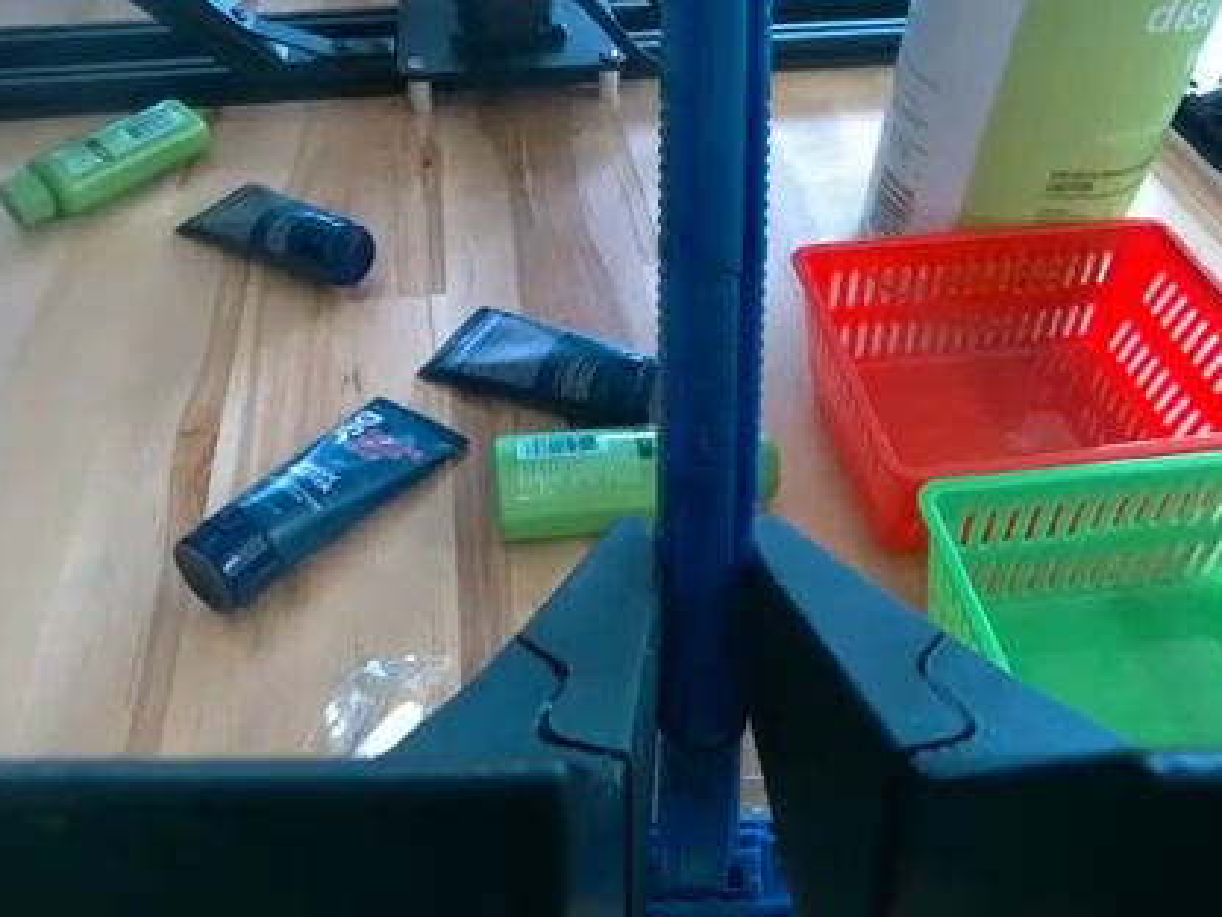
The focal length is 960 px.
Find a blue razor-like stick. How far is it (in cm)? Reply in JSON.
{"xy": [712, 139], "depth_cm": 8.2}
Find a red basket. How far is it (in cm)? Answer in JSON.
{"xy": [1047, 345], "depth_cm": 39.1}
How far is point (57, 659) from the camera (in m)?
0.290
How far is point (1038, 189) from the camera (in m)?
0.355
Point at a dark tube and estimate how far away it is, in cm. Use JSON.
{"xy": [386, 448], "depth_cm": 33.9}
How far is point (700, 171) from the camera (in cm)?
8.3
